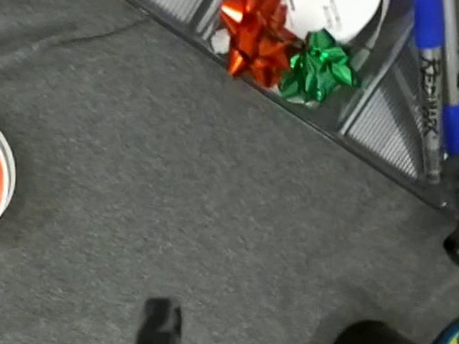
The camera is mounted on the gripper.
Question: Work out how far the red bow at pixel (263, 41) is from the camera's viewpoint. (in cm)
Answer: Approx. 40.5 cm.

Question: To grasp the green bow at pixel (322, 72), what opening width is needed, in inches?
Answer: Approx. 1.9 in.

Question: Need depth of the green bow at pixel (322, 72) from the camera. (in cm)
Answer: Approx. 41.8 cm.

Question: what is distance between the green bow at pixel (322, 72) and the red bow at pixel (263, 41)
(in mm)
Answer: Approx. 44 mm.

